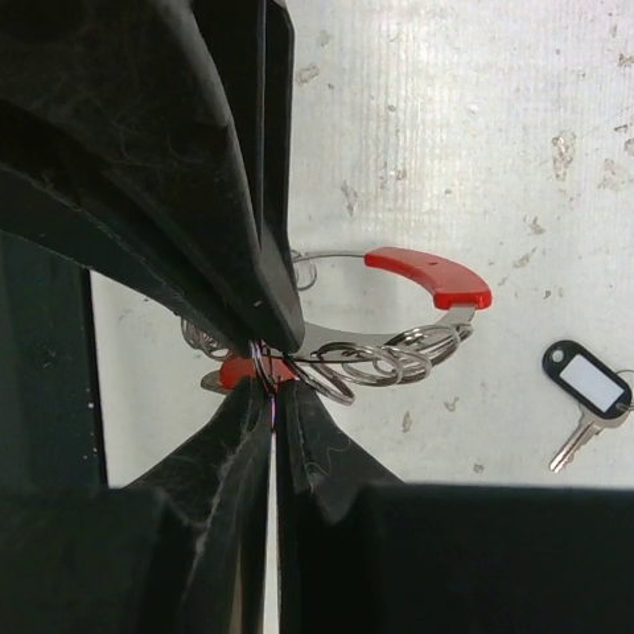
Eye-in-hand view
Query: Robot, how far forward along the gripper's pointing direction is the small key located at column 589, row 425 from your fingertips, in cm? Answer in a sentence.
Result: Depth-wise, along the approach, the small key located at column 589, row 425 lies in front of the fingers by 6.0 cm.
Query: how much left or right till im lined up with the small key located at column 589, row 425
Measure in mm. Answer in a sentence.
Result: To be in line with the small key located at column 589, row 425, the fingertips should slide 157 mm to the right.
